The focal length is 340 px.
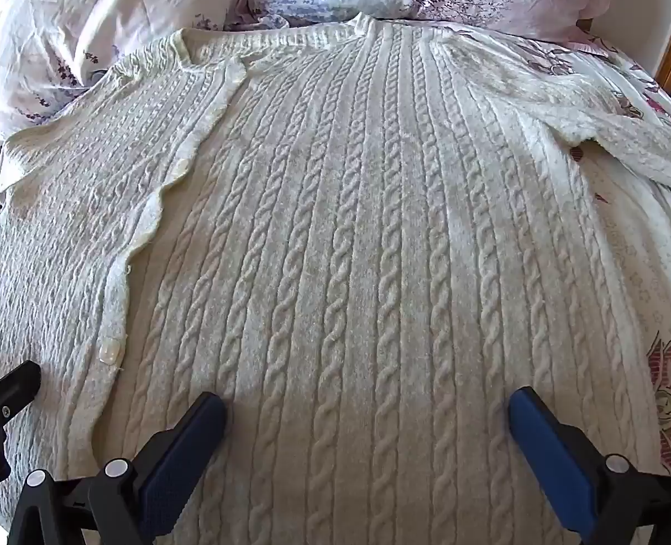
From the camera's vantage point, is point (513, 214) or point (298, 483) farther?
point (513, 214)

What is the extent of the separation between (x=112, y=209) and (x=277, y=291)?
11.6cm

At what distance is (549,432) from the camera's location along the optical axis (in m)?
0.07

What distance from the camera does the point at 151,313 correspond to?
0.12 metres

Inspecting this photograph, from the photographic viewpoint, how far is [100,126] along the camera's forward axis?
23.2 centimetres

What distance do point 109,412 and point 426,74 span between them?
0.875ft

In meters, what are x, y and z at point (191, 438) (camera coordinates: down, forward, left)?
(0.043, 0.078, 0.040)

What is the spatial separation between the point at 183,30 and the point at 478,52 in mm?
293

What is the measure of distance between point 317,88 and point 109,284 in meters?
0.17

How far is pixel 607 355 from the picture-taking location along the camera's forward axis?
3.47 inches

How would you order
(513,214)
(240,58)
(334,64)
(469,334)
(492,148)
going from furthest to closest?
(240,58)
(334,64)
(492,148)
(513,214)
(469,334)

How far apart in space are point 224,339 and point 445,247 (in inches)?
3.43

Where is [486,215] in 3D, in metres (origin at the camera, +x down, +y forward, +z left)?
(-0.025, 0.130, -0.062)

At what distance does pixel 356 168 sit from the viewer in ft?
0.50

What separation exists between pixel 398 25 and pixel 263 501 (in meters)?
0.37

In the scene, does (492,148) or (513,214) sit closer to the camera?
(513,214)

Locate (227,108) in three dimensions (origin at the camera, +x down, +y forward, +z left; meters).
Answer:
(-0.111, 0.203, 0.075)

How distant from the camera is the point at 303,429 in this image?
0.305 ft

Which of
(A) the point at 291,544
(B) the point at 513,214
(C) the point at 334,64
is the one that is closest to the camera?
(A) the point at 291,544

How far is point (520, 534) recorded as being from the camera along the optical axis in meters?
0.07

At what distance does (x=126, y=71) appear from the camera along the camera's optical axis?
28.1 cm

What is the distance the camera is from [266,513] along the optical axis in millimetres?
79

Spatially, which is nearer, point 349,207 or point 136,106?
point 349,207
